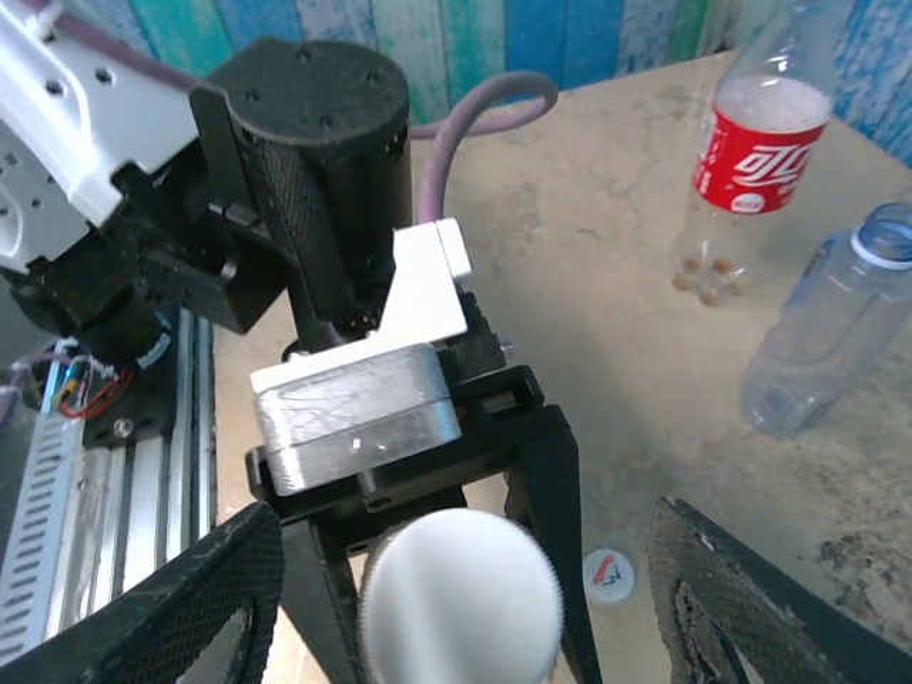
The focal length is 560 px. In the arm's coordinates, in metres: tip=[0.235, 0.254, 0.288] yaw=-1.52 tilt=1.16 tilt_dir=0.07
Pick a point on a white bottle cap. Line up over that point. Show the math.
White bottle cap: at (460, 594)
Where the gripper would land: (465, 530)
Error right in the picture ≈ -0.001 m
Error up in the picture ≈ -0.010 m
Picture right, in the arm's axes = (cos(yaw), sin(yaw)) = (cos(-1.52), sin(-1.52)) = (0.051, -0.999)
Picture up, in the arm's axes = (-sin(yaw), cos(yaw)) = (0.999, 0.051)
Move = error right × picture right + error up × picture up = -0.001 × (0.051, -0.999) + (-0.010) × (0.999, 0.051) = (-0.010, 0.000) m
Goal = tip + move = (0.235, 0.254) + (-0.010, 0.000) = (0.225, 0.254) m
Length of the move = √((-0.010)² + 0.000²) = 0.010 m
Lined up already (within 0.02 m)? 0.010 < 0.02, so yes
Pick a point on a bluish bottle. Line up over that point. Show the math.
Bluish bottle: at (850, 302)
Where the gripper would land: (465, 530)
Error right in the picture ≈ 0.194 m
Error up in the picture ≈ 0.162 m
Picture right, in the arm's axes = (cos(yaw), sin(yaw)) = (cos(-1.52), sin(-1.52)) = (0.051, -0.999)
Picture up, in the arm's axes = (-sin(yaw), cos(yaw)) = (0.999, 0.051)
Move = error right × picture right + error up × picture up = 0.194 × (0.051, -0.999) + 0.162 × (0.999, 0.051) = (0.172, -0.186) m
Goal = tip + move = (0.235, 0.254) + (0.172, -0.186) = (0.407, 0.068) m
Length of the move = √(0.172² + (-0.186)²) = 0.253 m
Lined up already (within 0.02 m)? 0.253 ≥ 0.02, so no
